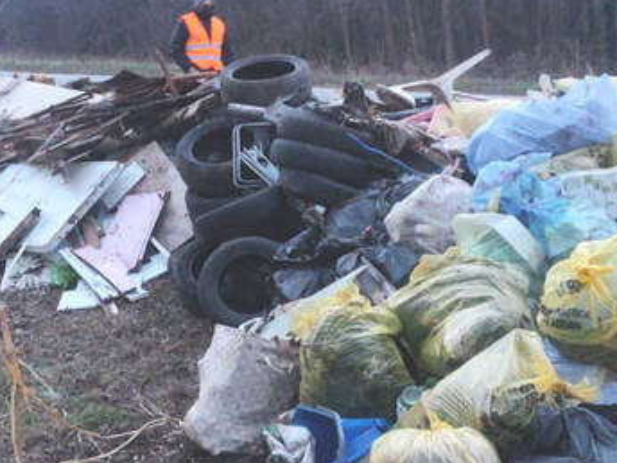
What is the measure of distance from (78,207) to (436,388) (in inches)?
175

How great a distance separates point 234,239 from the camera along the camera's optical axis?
5.72 metres

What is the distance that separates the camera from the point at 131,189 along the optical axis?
24.1 feet

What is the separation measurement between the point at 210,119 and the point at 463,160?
7.46ft

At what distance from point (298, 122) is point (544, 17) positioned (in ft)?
51.0

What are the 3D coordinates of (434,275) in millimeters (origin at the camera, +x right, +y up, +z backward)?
(523, -182, -3873)

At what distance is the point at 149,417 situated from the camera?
4429 millimetres

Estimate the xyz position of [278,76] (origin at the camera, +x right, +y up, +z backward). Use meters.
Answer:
(-0.23, 1.20, -7.42)

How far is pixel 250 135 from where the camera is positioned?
6.55 meters

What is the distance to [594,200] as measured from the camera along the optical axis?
4.49 m

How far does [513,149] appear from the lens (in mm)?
5316

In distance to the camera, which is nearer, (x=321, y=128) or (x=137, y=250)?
(x=321, y=128)

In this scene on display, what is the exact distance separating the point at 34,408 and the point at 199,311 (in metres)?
1.43

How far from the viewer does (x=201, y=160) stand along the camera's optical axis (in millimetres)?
6760

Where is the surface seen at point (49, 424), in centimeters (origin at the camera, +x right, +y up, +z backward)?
(-115, -86, -430)

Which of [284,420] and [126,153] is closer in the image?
[284,420]

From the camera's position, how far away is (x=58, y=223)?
6.99 m

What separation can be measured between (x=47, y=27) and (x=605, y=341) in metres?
28.8

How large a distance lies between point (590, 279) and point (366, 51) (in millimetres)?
18951

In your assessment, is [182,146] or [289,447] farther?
[182,146]

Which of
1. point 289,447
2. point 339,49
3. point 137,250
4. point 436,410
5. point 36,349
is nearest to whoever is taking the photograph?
point 436,410

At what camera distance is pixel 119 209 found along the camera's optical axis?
23.6 ft

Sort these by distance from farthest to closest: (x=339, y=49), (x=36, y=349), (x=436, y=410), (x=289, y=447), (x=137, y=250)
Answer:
(x=339, y=49)
(x=137, y=250)
(x=36, y=349)
(x=289, y=447)
(x=436, y=410)
